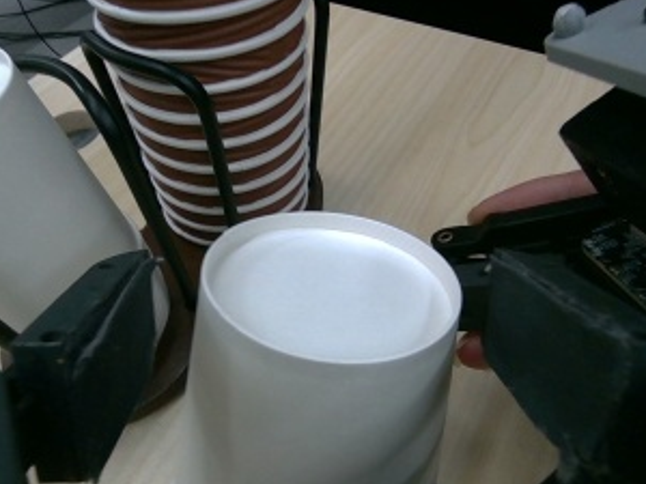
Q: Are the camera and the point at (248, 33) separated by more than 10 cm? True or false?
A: True
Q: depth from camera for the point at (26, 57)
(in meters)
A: Approx. 0.155 m
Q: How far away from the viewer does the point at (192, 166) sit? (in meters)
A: Approx. 0.203 m
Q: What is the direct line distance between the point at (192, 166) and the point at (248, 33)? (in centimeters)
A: Approx. 6.5 cm
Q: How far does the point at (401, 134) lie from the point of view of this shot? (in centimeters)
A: Approx. 32.3 cm
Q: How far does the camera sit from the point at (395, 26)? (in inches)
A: Approx. 15.7 in
